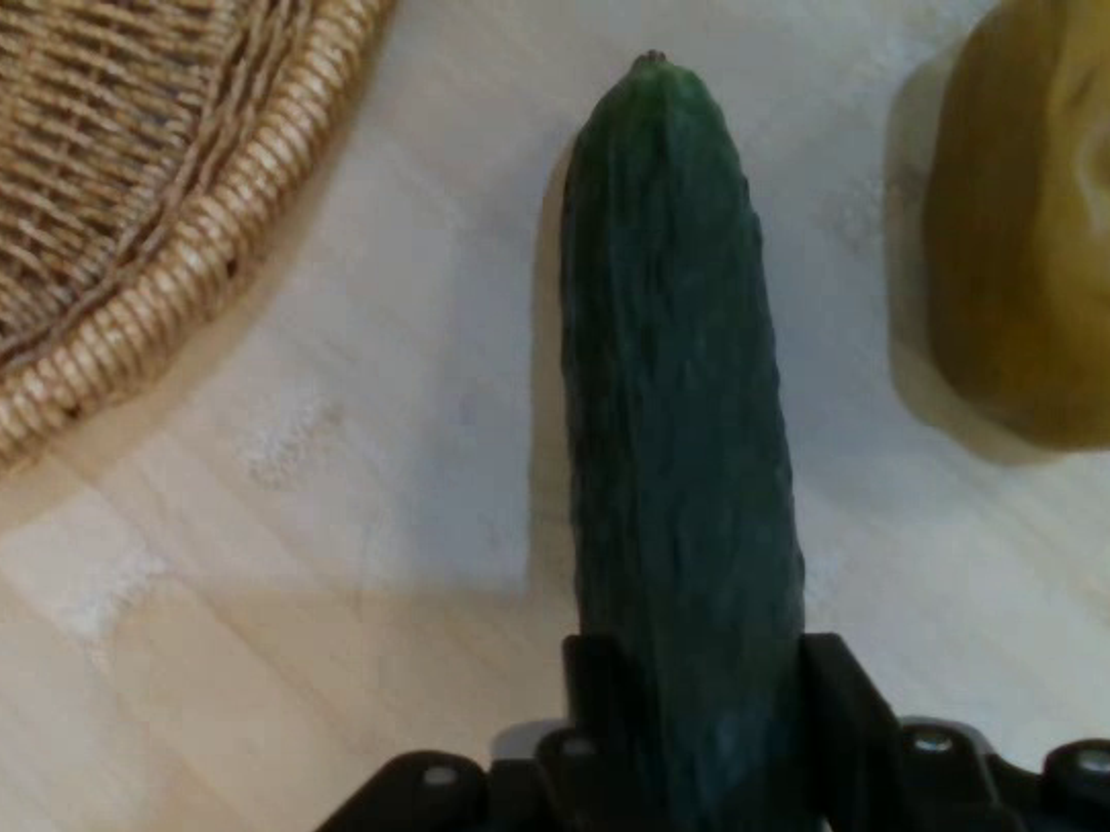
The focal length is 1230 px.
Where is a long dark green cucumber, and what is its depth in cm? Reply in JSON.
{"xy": [682, 472], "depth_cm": 17.6}
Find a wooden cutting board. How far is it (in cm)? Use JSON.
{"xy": [295, 679], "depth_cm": 24.1}
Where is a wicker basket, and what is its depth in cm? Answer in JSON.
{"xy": [70, 228], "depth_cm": 25.9}
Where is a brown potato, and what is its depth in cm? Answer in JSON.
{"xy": [1035, 228], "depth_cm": 20.7}
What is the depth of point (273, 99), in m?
0.250
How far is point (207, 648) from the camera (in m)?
0.243
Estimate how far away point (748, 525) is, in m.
0.175
